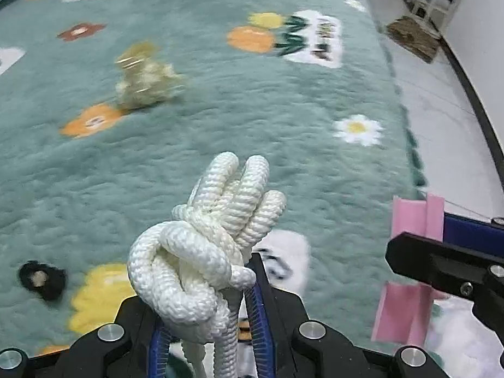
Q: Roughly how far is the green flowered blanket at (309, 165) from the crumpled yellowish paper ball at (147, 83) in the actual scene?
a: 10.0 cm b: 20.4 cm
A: b
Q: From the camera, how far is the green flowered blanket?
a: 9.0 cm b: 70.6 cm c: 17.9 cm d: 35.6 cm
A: d
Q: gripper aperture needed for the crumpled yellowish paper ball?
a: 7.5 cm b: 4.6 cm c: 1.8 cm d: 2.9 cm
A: a
